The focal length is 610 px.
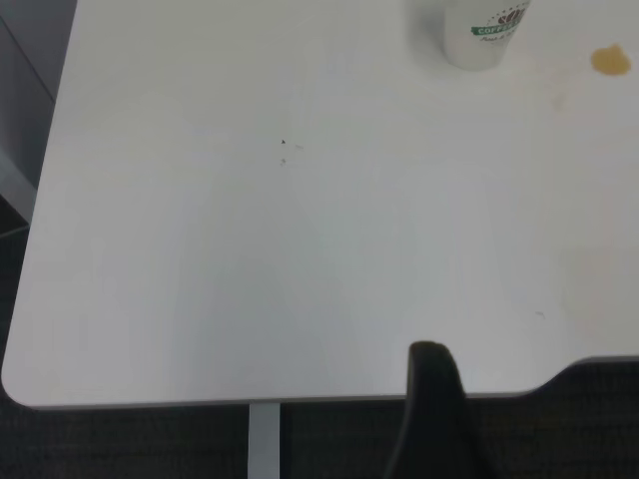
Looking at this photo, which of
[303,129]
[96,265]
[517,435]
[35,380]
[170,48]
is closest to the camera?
[35,380]

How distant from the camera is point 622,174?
546 mm

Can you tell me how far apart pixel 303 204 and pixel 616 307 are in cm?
27.0

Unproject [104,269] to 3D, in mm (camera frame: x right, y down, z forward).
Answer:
(-186, 19, 516)

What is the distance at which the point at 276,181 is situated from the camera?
0.552 meters

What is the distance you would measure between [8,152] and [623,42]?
0.605m

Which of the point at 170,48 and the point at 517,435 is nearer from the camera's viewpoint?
the point at 170,48

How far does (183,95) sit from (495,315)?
0.359m

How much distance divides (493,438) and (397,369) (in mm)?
823

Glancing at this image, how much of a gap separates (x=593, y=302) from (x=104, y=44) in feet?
1.723

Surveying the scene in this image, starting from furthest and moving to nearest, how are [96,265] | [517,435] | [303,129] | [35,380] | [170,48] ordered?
1. [517,435]
2. [170,48]
3. [303,129]
4. [96,265]
5. [35,380]

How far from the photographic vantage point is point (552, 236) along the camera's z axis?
0.520 meters

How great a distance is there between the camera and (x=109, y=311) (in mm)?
499

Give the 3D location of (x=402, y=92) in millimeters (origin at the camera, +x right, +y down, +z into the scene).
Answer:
(74, -150, 594)

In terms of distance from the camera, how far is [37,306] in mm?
503

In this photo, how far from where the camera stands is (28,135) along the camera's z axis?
62.4 cm

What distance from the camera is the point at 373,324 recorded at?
19.18 inches

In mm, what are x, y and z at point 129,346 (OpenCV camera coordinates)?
(-155, 79, 485)

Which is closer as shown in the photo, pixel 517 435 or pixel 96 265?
pixel 96 265

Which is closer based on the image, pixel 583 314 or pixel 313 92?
pixel 583 314

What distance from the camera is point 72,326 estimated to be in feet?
1.620

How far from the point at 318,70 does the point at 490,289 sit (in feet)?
0.909

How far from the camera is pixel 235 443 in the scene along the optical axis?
1.202m
